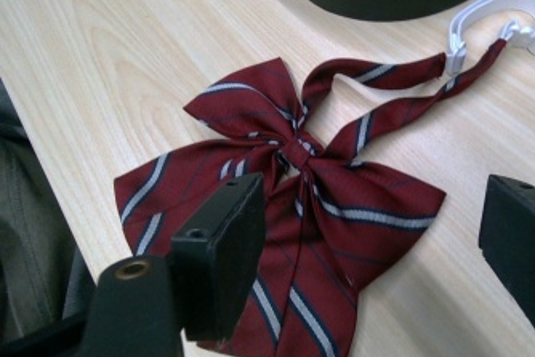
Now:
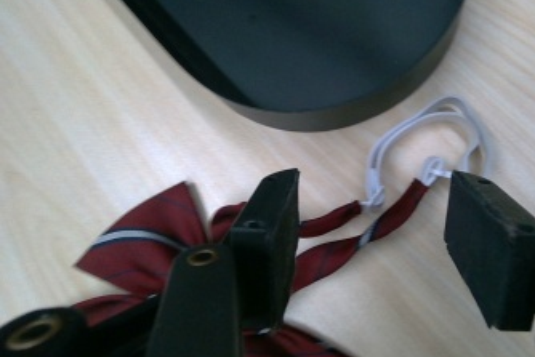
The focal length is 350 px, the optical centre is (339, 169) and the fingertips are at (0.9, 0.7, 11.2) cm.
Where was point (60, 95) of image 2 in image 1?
[170, 6]
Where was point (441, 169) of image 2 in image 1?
[517, 26]
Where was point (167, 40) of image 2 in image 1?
out of view
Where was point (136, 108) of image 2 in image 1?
[237, 11]
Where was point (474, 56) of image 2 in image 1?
out of view
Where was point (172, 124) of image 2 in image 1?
[268, 21]
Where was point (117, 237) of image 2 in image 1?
[223, 88]
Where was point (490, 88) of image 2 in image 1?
out of view
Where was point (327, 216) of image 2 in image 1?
[417, 66]
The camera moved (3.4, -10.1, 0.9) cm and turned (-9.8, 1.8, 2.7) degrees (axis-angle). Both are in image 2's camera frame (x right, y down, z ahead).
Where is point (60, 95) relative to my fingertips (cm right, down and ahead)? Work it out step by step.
In image 1: (170, 6)
Lens distortion: small
Corrected for the turn = (170, 6) rotated by (9.8, -1.8, -2.7) degrees = (128, -68)
Shift in y = -68 − 95 = -163 px
Pixels from centre = -68 − 169 = -237 px
Depth = (focal length × move down − pixels from centre × move ahead) / shift = (350 × (-10.1) − (-237) × 0.9) / (-163) = (-3535 − (-213.3)) / (-163) = -3321.7 / (-163) = 20.4 cm
Right of the camera ≈ -16.5 cm
Down from the camera ≈ -4.4 cm
Offset = (right, down, depth) − fingertips = (-16.5, -4.4, 20.4) − (0.9, 0.7, 11.2) = (-17.4, -5.1, 9.2) cm
If I closed now, would that point be between the fingertips? no
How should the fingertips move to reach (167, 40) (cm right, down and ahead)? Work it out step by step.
In image 1: out of view, so can't triangulate
Estimated depth ≈ 19.5 cm
Right of the camera ≈ -9.7 cm
Down from the camera ≈ -7.3 cm
Offset = (right, down, depth) − fingertips = (-9.7, -7.3, 19.5) − (0.9, 0.7, 11.2) = (-10.6, -8.0, 8.3) cm
If I closed now, would that point be between the fingertips? no
